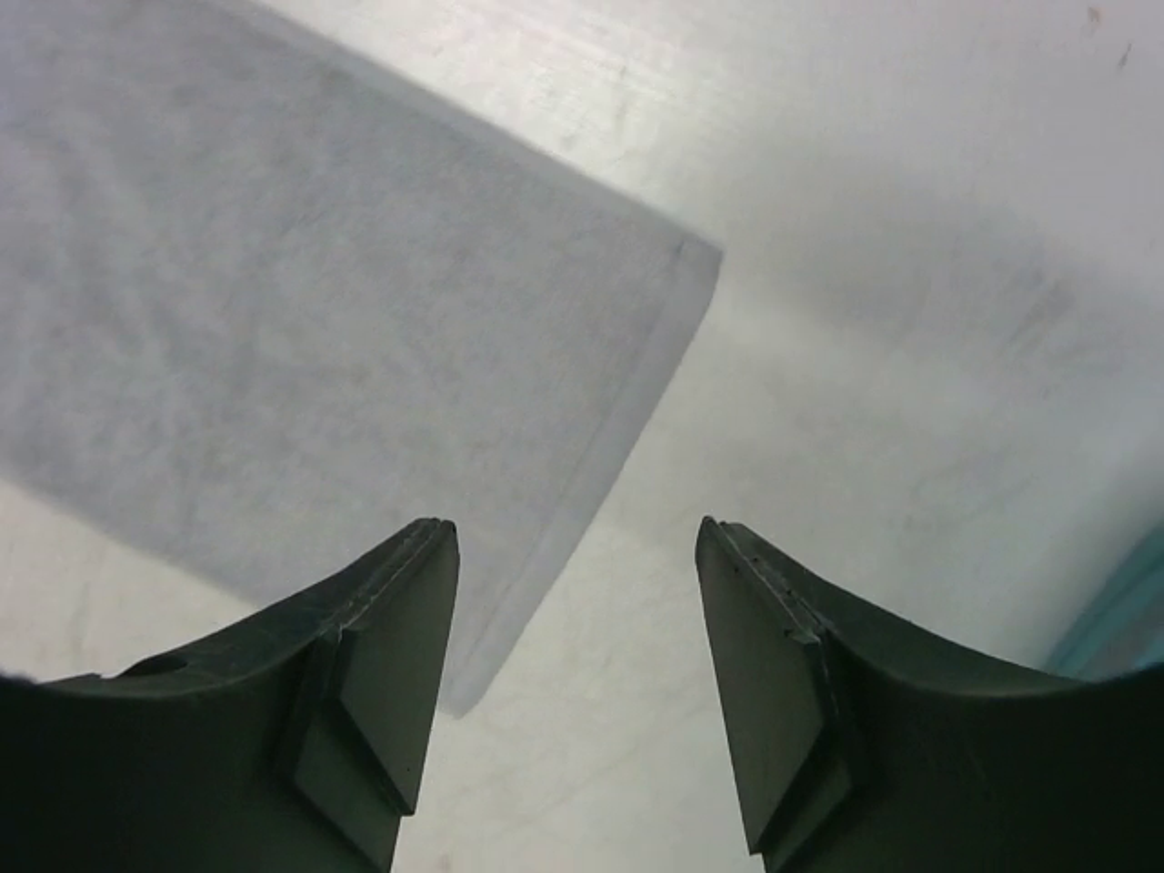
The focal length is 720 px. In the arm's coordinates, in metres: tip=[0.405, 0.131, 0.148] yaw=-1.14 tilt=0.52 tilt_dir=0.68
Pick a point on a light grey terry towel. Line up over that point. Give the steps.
Light grey terry towel: pixel (313, 317)
Spot straight below the gripper: (621, 353)
Offset right in the picture ≈ -0.129 m
Offset up in the picture ≈ 0.010 m
Picture right, in the arm's axes = (cos(yaw), sin(yaw)) = (cos(-1.14), sin(-1.14)) = (0.418, -0.909)
Picture up, in the arm's axes = (-sin(yaw), cos(yaw)) = (0.909, 0.418)
Move = offset right × picture right + offset up × picture up = -0.129 × (0.418, -0.909) + 0.010 × (0.909, 0.418) = (-0.045, 0.121) m
Target = tip + move = (0.405, 0.131) + (-0.045, 0.121) = (0.360, 0.252) m
Length of the move = √((-0.045)² + 0.121²) = 0.129 m
Lined up before the move (within 0.02 m)? 0.129 ≥ 0.02, so no
